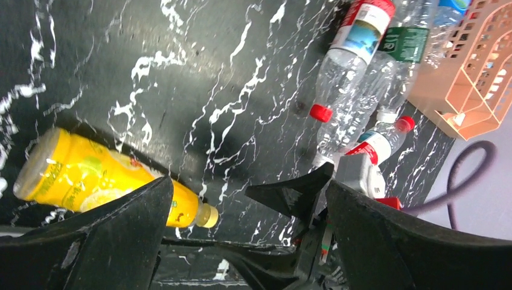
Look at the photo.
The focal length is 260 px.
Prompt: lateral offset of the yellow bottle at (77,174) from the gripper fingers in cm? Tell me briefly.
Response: 15.0 cm to the left to line up with the yellow bottle at (77,174).

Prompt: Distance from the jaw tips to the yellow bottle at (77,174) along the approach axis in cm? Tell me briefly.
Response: 4.4 cm along the approach axis.

